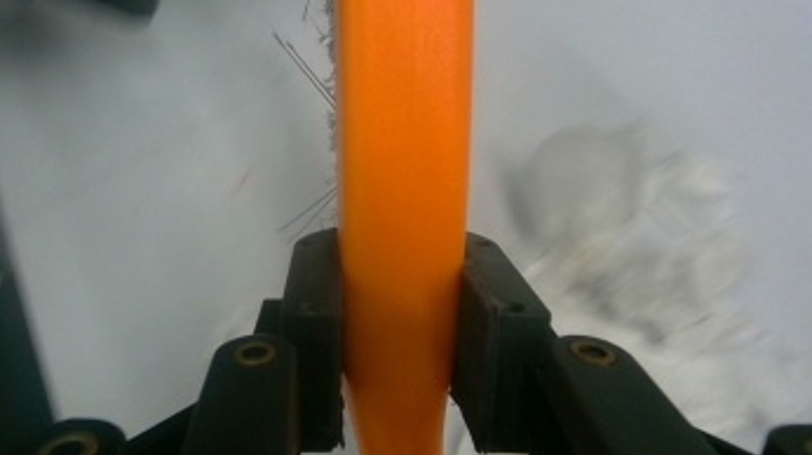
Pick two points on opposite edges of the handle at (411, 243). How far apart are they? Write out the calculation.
Actual span ~ 2.1 cm
Edge pixels: (339, 243), (463, 243)
Apparent span = 463 - 339 = 124 px
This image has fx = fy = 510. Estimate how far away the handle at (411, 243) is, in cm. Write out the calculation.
Distance from the camera = focal length * actual span / apparent span = 510 * 2.1 / 124 = 8.6 cm
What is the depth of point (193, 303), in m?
0.225
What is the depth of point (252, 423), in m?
0.058
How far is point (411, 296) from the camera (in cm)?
8.7
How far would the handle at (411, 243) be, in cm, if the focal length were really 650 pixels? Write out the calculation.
Distance from the camera = focal length * actual span / apparent span = 650 * 2.1 / 124 = 11.0 cm
